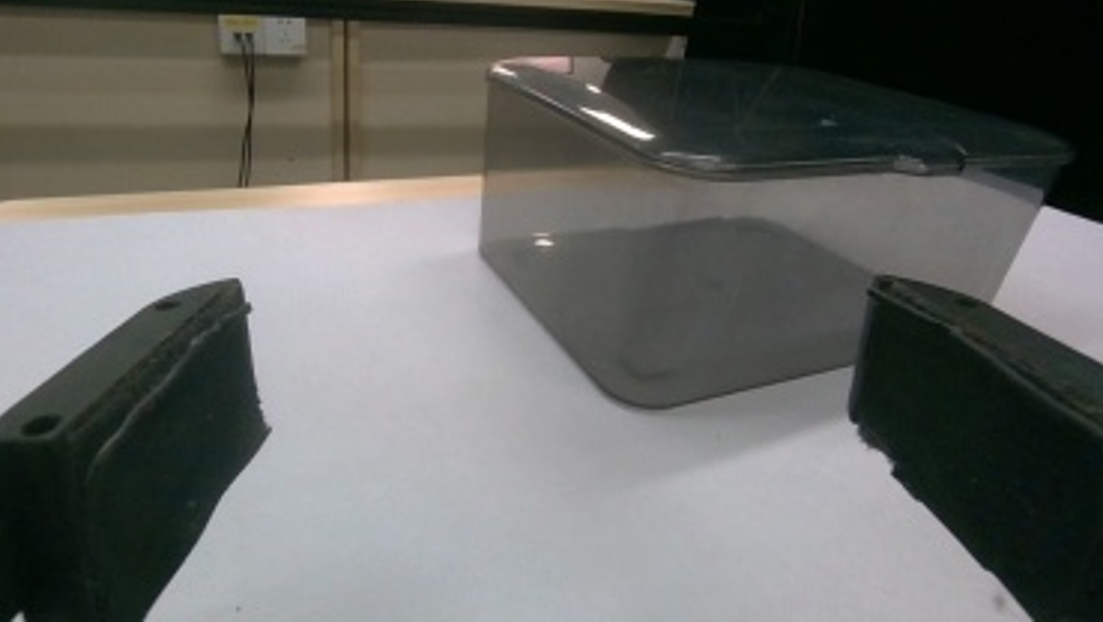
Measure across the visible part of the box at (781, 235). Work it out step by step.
True span ≈ 25.7 cm
Edge pixels: (482, 228), (1019, 242)
Span in pixels = √((1019 − 482)² + (242 − 228)²) = 537 px
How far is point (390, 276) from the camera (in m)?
0.336
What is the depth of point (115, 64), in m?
1.239
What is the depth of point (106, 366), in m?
0.066
